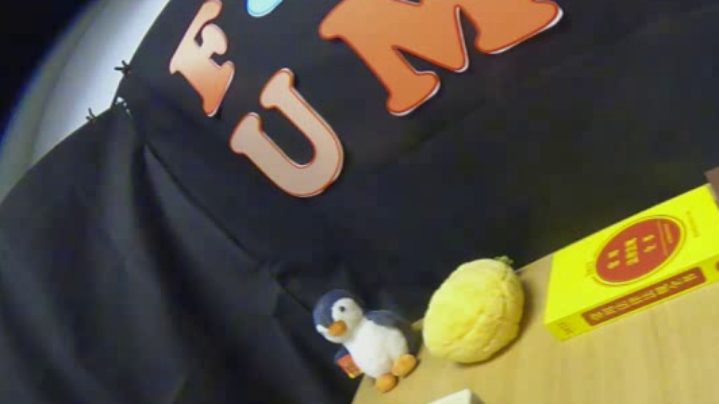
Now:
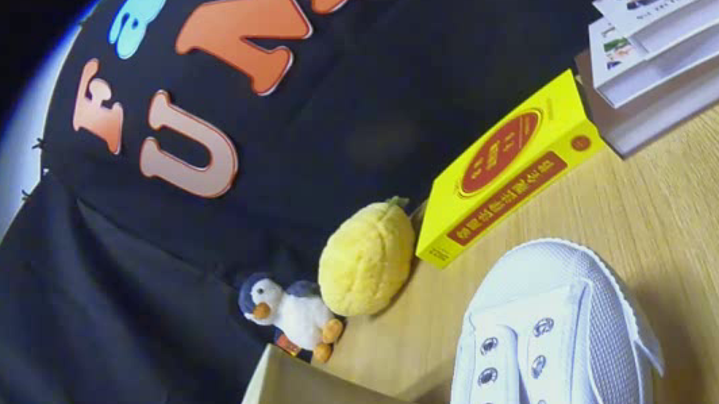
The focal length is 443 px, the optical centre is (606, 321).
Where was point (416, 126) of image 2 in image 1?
[534, 192]
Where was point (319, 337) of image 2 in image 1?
[389, 367]
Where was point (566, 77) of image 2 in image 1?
[704, 193]
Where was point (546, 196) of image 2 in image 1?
[684, 303]
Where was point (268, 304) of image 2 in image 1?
[346, 323]
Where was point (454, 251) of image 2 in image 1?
[580, 329]
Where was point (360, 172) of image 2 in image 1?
[457, 217]
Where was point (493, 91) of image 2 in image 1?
[615, 175]
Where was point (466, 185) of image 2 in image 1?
[603, 273]
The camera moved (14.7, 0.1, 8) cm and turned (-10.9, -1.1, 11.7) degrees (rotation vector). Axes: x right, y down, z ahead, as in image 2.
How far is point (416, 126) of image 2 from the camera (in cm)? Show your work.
In image 1: (534, 192)
Lens distortion: too large to triangulate
Depth ≈ 68.0 cm
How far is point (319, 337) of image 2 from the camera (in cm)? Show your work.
In image 1: (389, 367)
Lens distortion: too large to triangulate
Depth ≈ 70.6 cm
